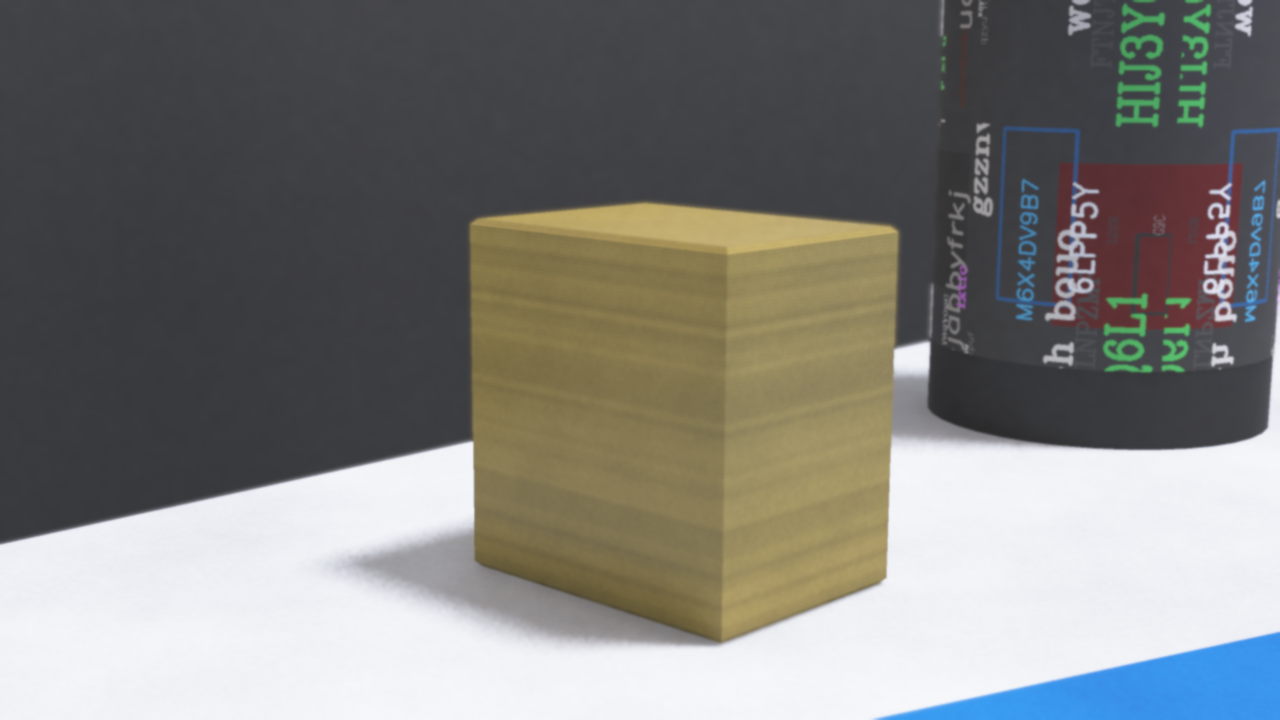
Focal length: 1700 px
**Question:** When you look at this picture and think about how far things are from the camera, which would you say is nearer, the block located at (684, 409) or point (1063, 234)?
(A) the block located at (684, 409) (B) point (1063, 234)
**Answer:** A

**Question:** Range to point (595, 544)?
(A) 12 cm (B) 23 cm
**Answer:** B

**Question:** distance camera point (860, 163)
(A) 69 cm (B) 43 cm
**Answer:** A

**Question:** distance from camera to point (1237, 418)?
(A) 32 cm (B) 20 cm (C) 53 cm
**Answer:** A

**Question:** Estimate the real-world distance between point (1237, 418) and the block located at (684, 409).
(A) 31 cm (B) 15 cm
**Answer:** B

**Question:** Camera distance of point (788, 390)?
(A) 35 cm (B) 22 cm
**Answer:** B

